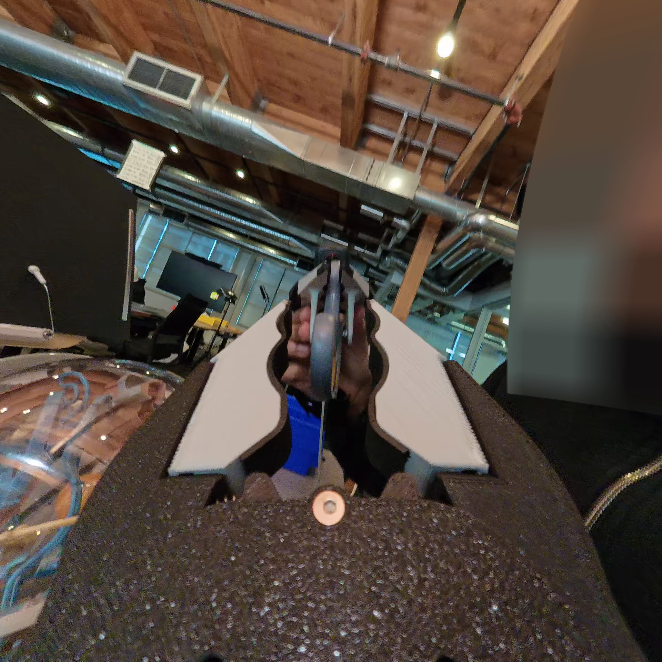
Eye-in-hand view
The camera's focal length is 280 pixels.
depth separation point (391,320) to point (408,294)	3.0 m
camera-to-point (474,355) distance	3.9 m
point (86,30) or point (348,127) in front	point (348,127)
depth margin point (4,62) over point (284,44)	0.4 m
point-to-point distance point (4,62)–point (474,355)	6.4 m
